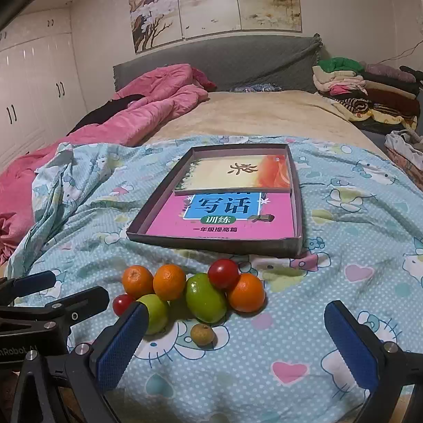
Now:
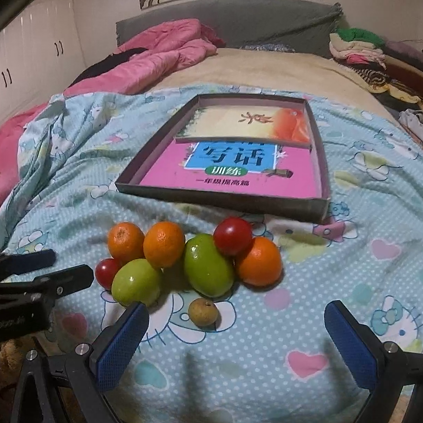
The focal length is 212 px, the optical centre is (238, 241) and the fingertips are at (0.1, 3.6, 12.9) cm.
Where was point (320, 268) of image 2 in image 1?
[297, 294]
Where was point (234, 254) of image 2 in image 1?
[225, 287]
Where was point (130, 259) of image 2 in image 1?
[142, 294]
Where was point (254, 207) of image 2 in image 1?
[241, 249]
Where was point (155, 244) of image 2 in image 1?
[162, 281]
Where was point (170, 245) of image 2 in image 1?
[174, 282]
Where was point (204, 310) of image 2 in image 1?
[203, 331]
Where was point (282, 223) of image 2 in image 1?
[264, 261]
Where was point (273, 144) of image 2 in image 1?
[258, 192]
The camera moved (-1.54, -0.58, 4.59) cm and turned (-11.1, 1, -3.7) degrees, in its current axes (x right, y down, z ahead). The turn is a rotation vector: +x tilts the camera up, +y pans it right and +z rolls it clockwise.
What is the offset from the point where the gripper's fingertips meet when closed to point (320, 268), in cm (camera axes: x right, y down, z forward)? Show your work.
Same point in image 1: (297, 294)
Lens distortion: small
Without the rotation = (297, 294) rotated by (11.1, -1, 3.7) degrees = (289, 255)
Shift in x = 289 - 320 = -31 px
Pixels from centre = 289 - 238 = 51 px
Depth = (focal length · move right - pixels from centre · move ahead) / shift = (212 · (-1.54) - 51 · 4.59) / (-31) = (-326.48 - 234.09) / (-31) = -560.57 / (-31) = 18.1 cm
Right of the camera ≈ 7.5 cm
Down from the camera ≈ 2.4 cm
Offset = (right, down, depth) - fingertips = (7.5, 2.4, 18.1) - (0.1, 3.6, 12.9) = (7.4, -1.2, 5.2) cm
Would closing now pinch that exact spot? no
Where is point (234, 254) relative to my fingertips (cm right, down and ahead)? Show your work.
Same point in image 1: (225, 287)
Lens distortion: small
Without the rotation = (225, 287) rotated by (11.1, -1, 3.7) degrees = (220, 244)
Shift in x = 220 - 234 = -14 px
Pixels from centre = 220 - 238 = -18 px
Depth = (focal length · move right - pixels from centre · move ahead) / shift = (212 · (-1.54) - (-18) · 4.59) / (-14) = (-326.48 - (-82.62)) / (-14) = -243.86 / (-14) = 17.4 cm
Right of the camera = (x - centre x) · depth / focal length = (234 - 238) · 17.4 / 212 = -0.3 cm
Down from the camera = (y - centre y) · depth / focal length = (254 - 241) · 17.4 / 212 = 1.1 cm
Offset = (right, down, depth) - fingertips = (-0.3, 1.1, 17.4) - (0.1, 3.6, 12.9) = (-0.4, -2.5, 4.5) cm
Would closing now pinch that exact spot? no
